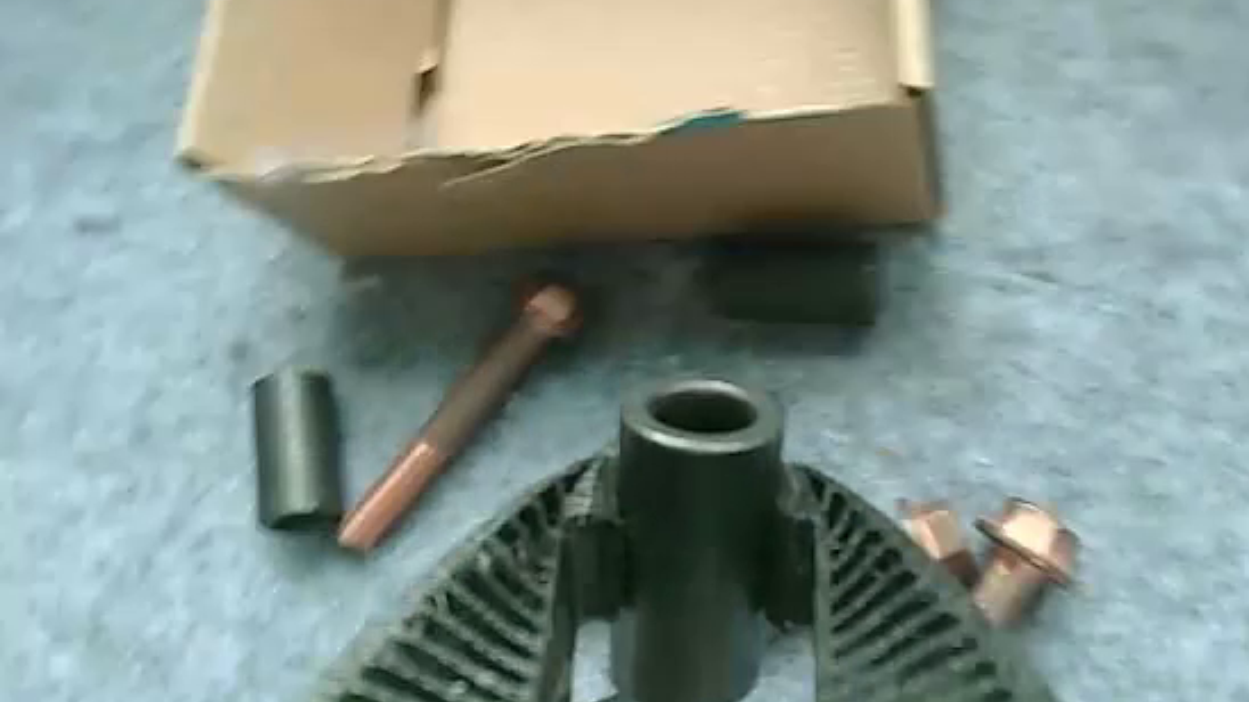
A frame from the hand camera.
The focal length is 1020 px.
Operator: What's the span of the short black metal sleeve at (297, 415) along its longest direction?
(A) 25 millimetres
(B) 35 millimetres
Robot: B
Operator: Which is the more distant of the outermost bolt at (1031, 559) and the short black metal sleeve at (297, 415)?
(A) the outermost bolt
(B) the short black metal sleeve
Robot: B
